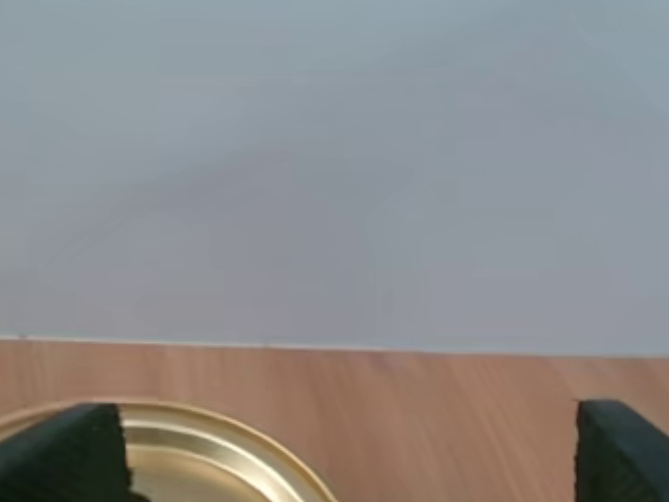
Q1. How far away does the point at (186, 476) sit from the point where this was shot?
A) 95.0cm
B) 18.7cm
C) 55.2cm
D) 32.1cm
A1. D

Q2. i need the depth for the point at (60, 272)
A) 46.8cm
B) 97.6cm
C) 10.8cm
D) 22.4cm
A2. A

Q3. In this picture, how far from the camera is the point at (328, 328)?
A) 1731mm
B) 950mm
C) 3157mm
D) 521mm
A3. D

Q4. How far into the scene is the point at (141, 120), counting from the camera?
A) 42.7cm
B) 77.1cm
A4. A

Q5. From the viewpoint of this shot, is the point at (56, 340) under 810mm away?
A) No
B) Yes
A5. B

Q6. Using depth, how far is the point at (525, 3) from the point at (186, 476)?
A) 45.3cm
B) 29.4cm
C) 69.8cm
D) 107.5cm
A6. B

